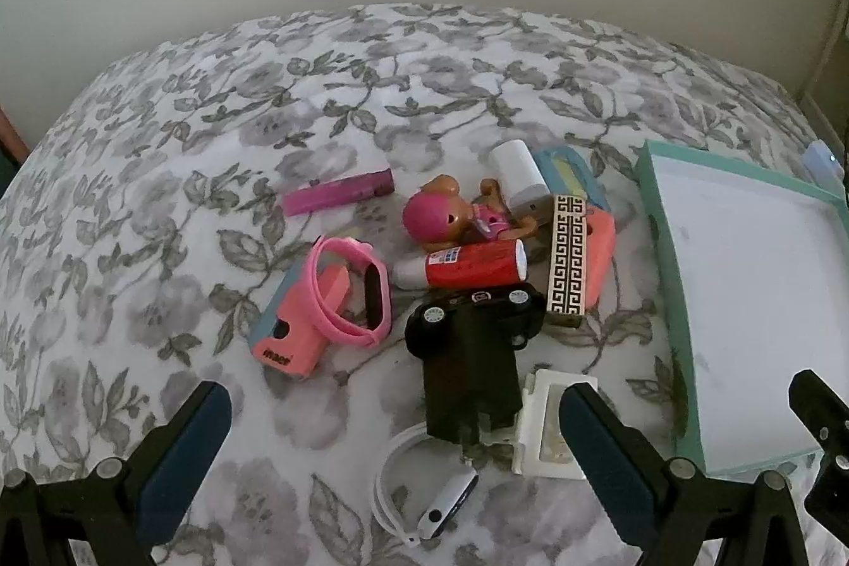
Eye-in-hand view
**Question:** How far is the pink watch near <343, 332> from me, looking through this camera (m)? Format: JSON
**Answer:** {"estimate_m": 0.201}

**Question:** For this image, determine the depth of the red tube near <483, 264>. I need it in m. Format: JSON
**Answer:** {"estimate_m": 0.195}

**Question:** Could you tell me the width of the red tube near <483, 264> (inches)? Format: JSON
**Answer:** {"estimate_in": 0.9}

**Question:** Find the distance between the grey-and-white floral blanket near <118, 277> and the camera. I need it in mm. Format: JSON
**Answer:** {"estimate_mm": 269}

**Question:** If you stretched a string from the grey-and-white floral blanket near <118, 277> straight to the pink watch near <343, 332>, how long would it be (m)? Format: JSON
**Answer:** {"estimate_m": 0.218}

